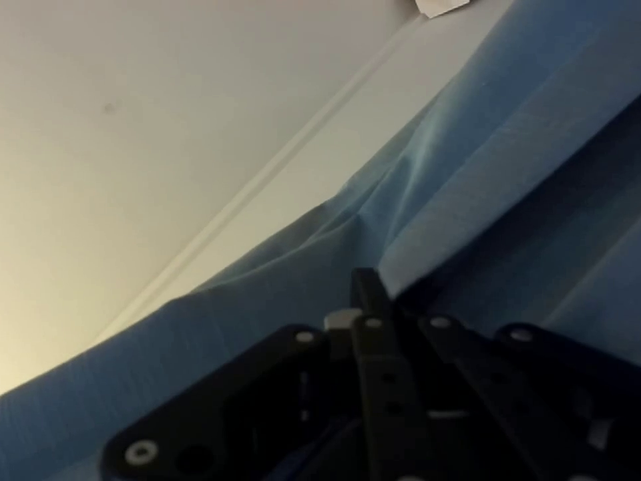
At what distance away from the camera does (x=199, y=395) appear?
0.097 meters

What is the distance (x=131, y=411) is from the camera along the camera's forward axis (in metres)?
0.173

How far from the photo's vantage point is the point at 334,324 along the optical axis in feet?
0.445

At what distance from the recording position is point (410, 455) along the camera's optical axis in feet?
0.247

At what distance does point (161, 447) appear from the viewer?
0.274ft

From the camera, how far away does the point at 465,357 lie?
0.107 metres

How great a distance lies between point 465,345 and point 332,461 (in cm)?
4.8

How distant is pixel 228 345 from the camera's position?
0.186 metres

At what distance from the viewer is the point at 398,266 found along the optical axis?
163 mm

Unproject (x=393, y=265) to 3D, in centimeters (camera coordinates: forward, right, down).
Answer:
(16.5, 2.4, 0.8)

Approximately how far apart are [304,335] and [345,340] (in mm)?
14

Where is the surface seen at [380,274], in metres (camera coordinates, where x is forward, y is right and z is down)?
(0.163, 0.019, 0.011)

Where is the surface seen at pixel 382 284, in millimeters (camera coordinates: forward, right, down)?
(154, 19, 14)

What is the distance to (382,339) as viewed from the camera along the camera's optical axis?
4.71 inches
